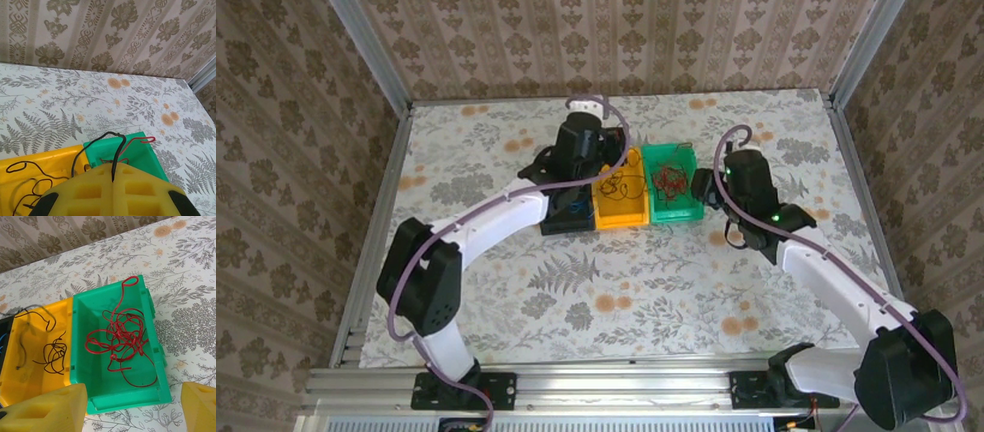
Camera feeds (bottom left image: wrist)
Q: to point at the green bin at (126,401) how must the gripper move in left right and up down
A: 8 mm to the left and 122 mm down.
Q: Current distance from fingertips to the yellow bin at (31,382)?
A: Around 279 mm to the yellow bin at (31,382).
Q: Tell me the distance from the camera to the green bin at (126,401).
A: Roughly 235 mm from the viewpoint.
